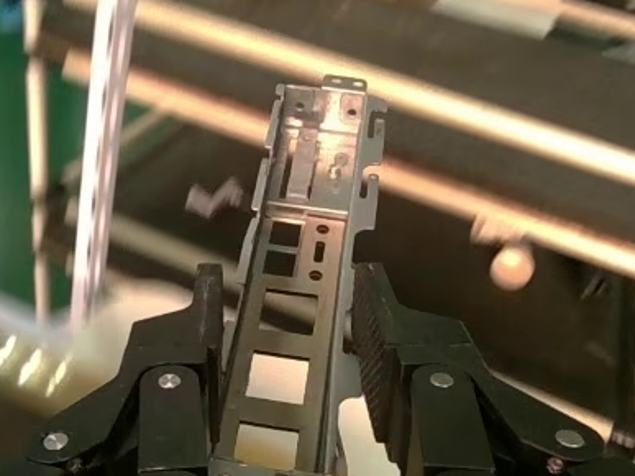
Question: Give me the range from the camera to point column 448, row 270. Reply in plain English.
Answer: Around 138.1 cm.

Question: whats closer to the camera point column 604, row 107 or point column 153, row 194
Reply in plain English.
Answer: Point column 604, row 107.

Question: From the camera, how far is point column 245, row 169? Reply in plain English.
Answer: The depth is 156.0 cm.

